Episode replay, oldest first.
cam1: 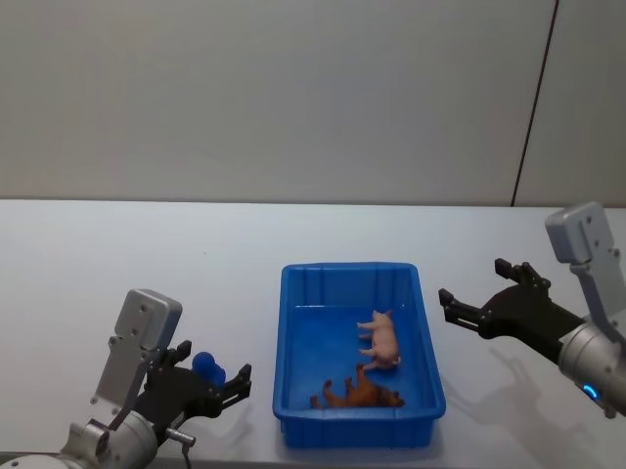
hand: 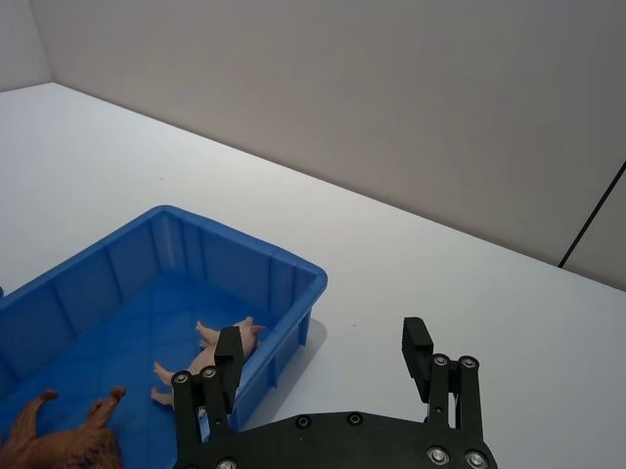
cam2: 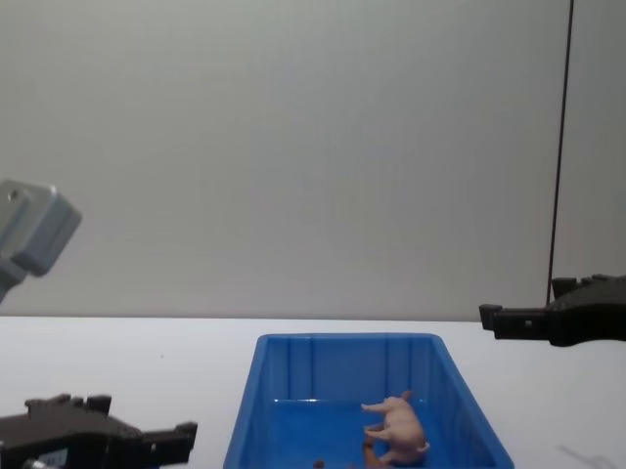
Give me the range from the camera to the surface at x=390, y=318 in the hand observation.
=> Somewhere near 370 millimeters.
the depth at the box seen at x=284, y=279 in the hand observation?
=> Estimated at 323 millimeters.
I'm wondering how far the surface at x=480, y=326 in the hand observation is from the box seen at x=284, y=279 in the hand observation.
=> The distance is about 200 millimeters.
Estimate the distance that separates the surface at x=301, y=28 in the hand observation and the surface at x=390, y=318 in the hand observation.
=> Straight line: 371 millimeters.
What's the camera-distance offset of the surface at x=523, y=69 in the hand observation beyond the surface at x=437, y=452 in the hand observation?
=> 286 millimeters behind.
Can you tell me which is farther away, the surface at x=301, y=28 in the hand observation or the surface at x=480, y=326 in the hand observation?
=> The surface at x=301, y=28 in the hand observation is more distant.
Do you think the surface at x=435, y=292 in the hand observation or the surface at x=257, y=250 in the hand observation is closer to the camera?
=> Going with the surface at x=257, y=250 in the hand observation.
